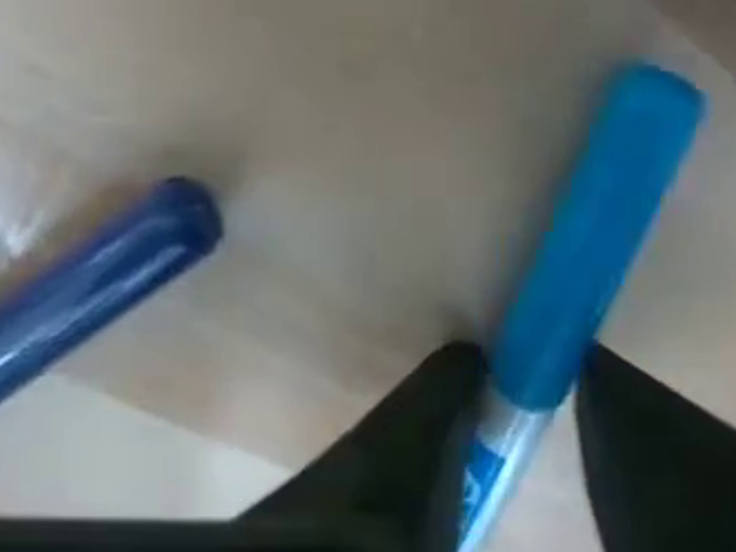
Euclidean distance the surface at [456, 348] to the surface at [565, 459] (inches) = 1.4
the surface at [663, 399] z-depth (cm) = 8.1
